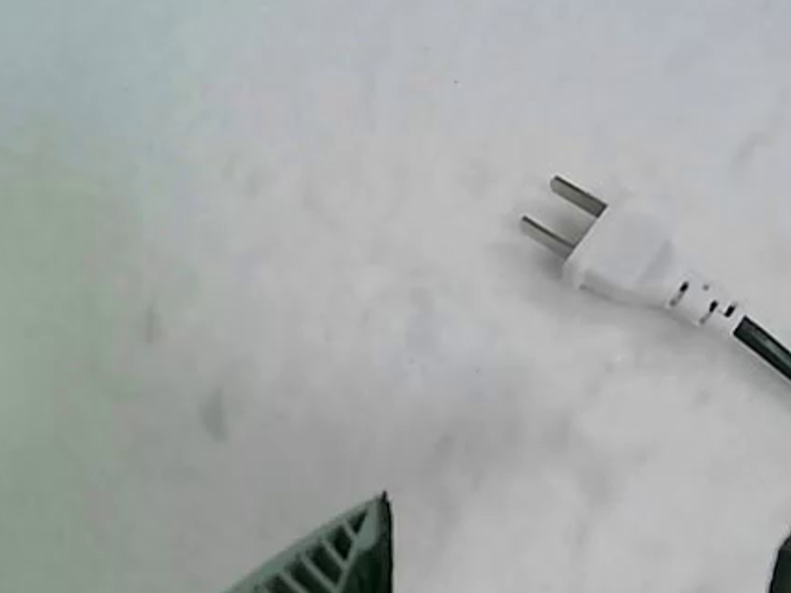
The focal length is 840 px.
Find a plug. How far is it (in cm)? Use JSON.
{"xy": [621, 260], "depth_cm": 16.5}
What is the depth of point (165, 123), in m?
0.18
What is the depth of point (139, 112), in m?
0.18
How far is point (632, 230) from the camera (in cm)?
16.5
